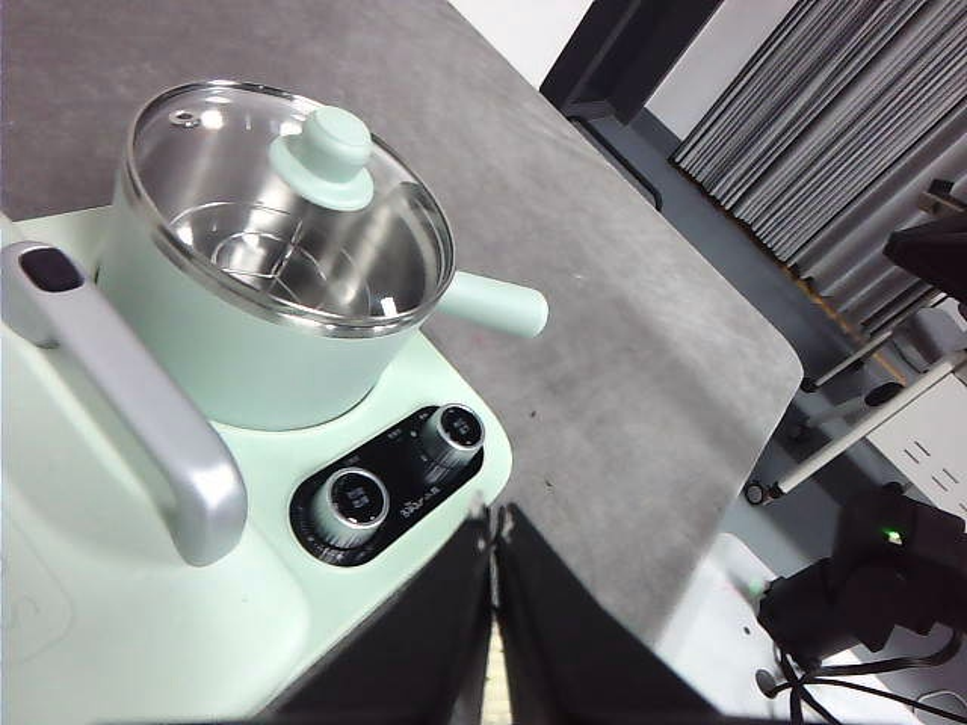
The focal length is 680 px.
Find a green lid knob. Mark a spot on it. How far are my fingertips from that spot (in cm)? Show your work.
Where the fingertips would meet: at (500, 527), depth ~ 12.3 cm
Green lid knob: at (321, 162), depth ~ 30.1 cm
Forward = object depth - fingertip depth = 30.1 - 12.3 = 17.8 cm
Right of the fingertips ~ -7.7 cm
Down from the fingertips ~ -11.8 cm
Total distance = sqrt(forward**2 + right**2 + down**2) = sqrt(17.8**2 + (-7.7)**2 + (-11.8)**2) = 22.7 cm
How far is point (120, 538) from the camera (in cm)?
24.8
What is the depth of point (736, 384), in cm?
75.3
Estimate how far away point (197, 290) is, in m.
0.279
